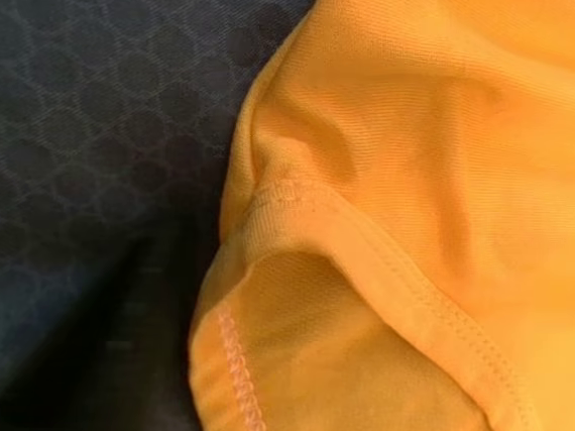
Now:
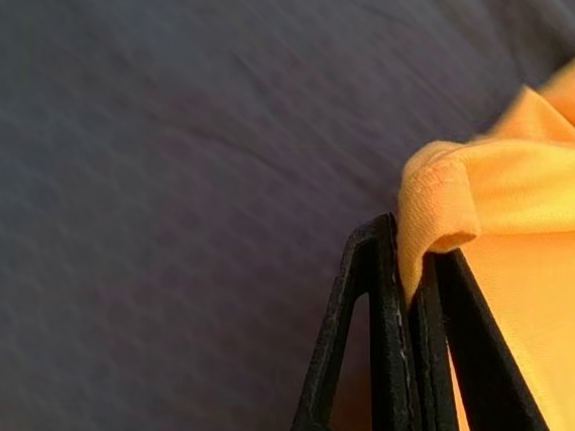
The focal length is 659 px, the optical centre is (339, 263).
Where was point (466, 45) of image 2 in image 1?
out of view
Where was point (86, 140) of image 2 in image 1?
out of view
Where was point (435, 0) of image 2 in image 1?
out of view
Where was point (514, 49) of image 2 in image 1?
out of view
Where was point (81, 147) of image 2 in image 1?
out of view
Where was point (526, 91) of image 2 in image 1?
out of view
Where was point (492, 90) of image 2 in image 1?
out of view
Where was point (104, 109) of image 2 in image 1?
out of view
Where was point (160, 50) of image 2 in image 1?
out of view
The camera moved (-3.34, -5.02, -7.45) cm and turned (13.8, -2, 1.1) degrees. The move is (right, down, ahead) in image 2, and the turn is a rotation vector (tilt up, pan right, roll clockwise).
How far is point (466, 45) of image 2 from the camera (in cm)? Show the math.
Match in image 1: out of view, so can't triangulate
Estimated depth: about 19.9 cm
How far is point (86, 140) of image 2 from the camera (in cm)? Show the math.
Match in image 1: out of view, so can't triangulate
Estimated depth: about 13.3 cm
